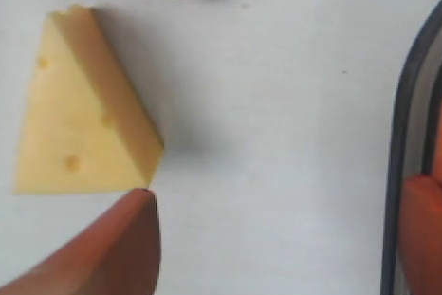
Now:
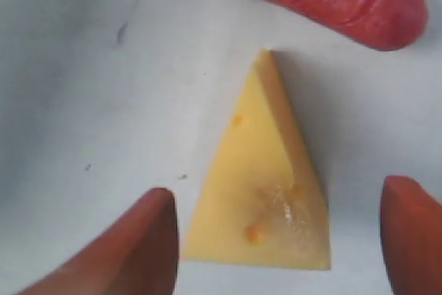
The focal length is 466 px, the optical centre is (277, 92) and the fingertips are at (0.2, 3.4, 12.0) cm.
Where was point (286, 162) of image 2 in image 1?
[92, 96]
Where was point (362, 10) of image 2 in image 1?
out of view
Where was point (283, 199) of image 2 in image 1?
[94, 129]
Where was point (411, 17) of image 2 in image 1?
out of view
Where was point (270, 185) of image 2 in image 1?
[81, 118]
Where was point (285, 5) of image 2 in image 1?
out of view
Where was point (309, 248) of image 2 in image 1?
[124, 168]
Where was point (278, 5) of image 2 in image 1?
out of view
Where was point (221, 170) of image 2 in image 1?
[34, 109]
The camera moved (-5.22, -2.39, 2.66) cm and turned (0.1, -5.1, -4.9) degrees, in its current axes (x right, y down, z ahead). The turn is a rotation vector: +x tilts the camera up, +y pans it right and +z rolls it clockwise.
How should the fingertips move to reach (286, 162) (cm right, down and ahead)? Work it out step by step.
In image 1: (92, 96)
Lens distortion: small
Without the rotation = (92, 96) rotated by (-0.1, 5.1, 4.9) degrees = (139, 83)
Disparity in x = 139 - 286 = -147 px
Pixels from centre = 139 - 277 = -138 px
Depth = (focal length · move right - pixels from centre · move ahead) / disparity = (466 · (-5.22) - (-138) · 2.66) / (-147) = (-2432.52 - (-367.08)) / (-147) = -2065.44 / (-147) = 14.1 cm
Right of the camera = (x - centre x) · depth / focal length = (286 - 277) · 14.1 / 466 = 0.3 cm
Down from the camera = (y - centre y) · depth / focal length = (162 - 92) · 14.1 / 466 = 2.1 cm
Offset = (right, down, depth) - fingertips = (0.3, 2.1, 14.1) - (0.2, 3.4, 12.0) = (0.1, -1.3, 2.1) cm
Is that point where the fingertips would close? no
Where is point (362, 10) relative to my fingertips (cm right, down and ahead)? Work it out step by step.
In image 1: out of view, so can't triangulate
Depth ≈ 13.3 cm
Right of the camera = (x - centre x) · depth / focal length = (362 - 277) · 13.3 / 466 = 2.4 cm
Down from the camera = (y - centre y) · depth / focal length = (10 - 92) · 13.3 / 466 = -2.3 cm
Offset = (right, down, depth) - fingertips = (2.4, -2.3, 13.3) - (0.2, 3.4, 12.0) = (2.2, -5.7, 1.3) cm
Is that point where the fingertips would close? no
